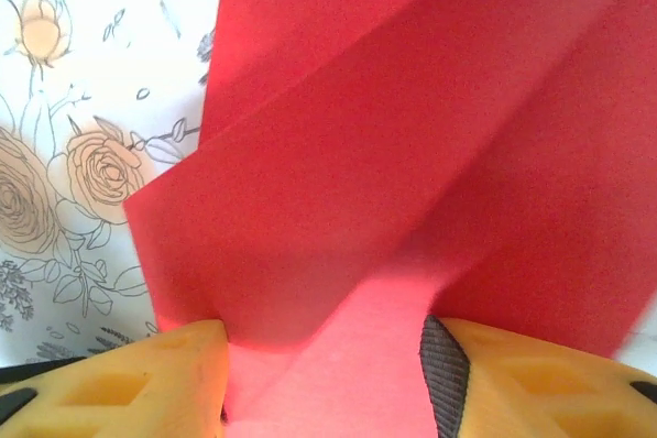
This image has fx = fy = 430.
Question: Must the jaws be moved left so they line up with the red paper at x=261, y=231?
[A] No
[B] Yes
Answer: B

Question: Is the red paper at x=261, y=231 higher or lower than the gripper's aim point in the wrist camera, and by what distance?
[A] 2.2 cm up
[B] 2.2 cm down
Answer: A

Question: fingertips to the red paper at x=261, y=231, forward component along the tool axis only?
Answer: 0.9 cm

